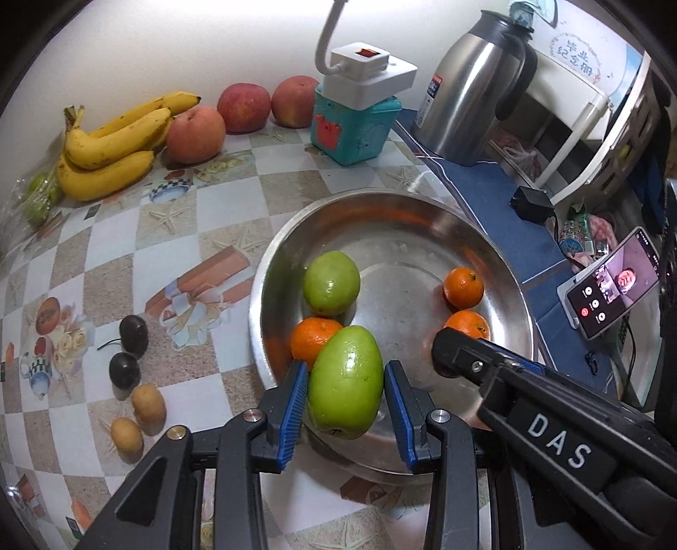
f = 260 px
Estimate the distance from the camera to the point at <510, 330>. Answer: 20.4 cm
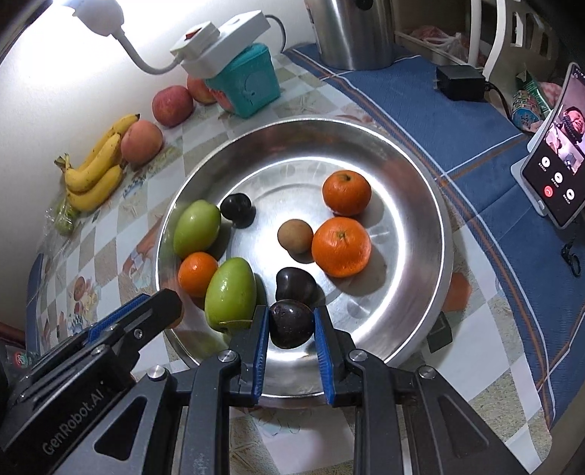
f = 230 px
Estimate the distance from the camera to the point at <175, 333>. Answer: 14.6 cm
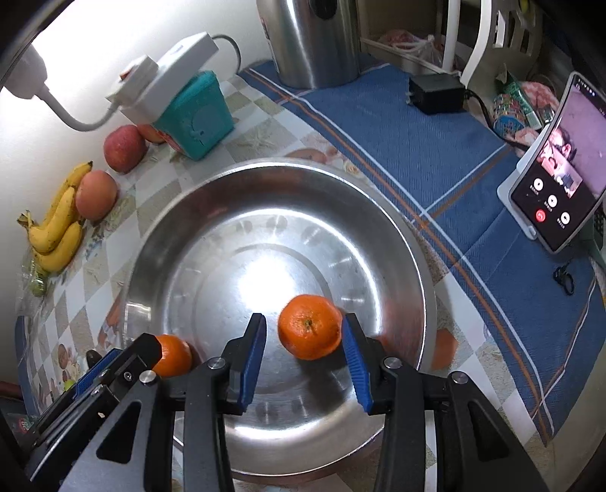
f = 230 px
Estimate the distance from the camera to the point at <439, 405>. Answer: 6.1 cm
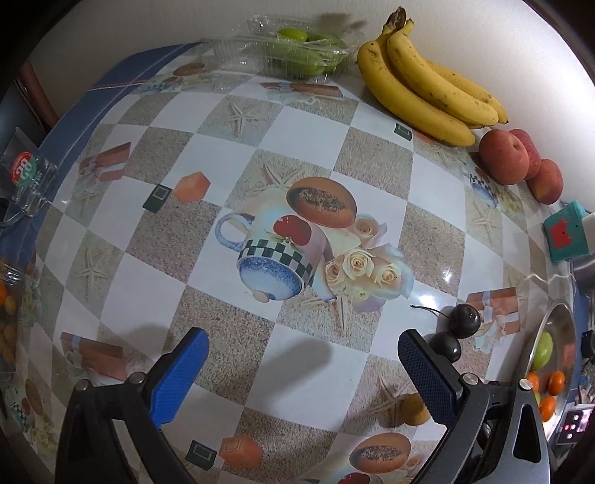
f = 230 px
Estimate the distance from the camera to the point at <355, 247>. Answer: 16.0 cm
